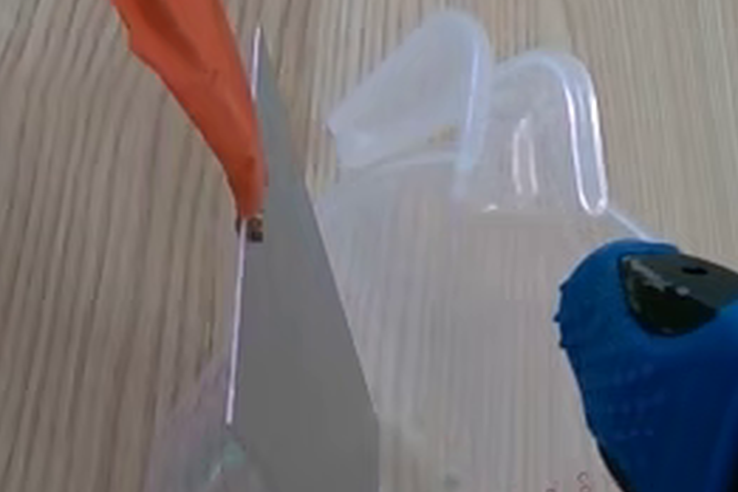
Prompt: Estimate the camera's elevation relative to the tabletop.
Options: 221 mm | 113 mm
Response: 221 mm

